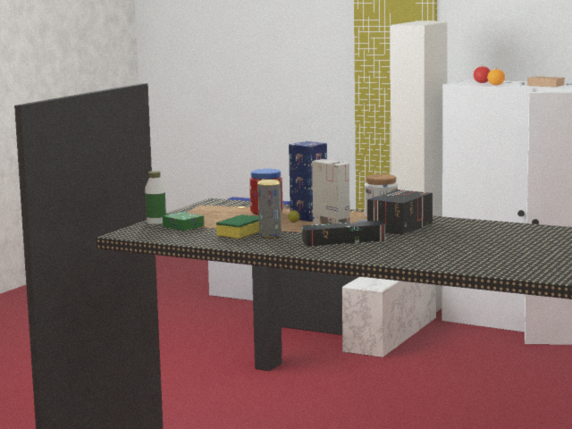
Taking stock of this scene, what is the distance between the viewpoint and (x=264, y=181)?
9.535ft

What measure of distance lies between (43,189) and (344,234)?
2.591 feet

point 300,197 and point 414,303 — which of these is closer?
point 300,197

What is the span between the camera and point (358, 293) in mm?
4668

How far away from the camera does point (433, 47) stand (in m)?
4.983

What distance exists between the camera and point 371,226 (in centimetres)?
285.7

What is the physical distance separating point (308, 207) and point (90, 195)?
1.986 ft

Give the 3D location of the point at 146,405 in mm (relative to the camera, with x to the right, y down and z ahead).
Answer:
(-407, 555, 3587)

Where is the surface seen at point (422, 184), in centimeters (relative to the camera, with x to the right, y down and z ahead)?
(55.3, -12.1, 500.4)

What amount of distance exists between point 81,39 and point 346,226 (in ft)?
11.547

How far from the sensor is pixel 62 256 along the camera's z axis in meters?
3.179

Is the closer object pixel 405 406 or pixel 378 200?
pixel 378 200

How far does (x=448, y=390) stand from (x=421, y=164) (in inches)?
41.68

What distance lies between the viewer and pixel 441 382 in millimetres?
4396

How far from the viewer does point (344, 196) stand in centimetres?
296.2

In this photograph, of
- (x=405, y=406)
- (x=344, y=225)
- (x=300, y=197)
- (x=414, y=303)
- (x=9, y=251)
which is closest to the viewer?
(x=344, y=225)

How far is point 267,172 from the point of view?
10.376ft
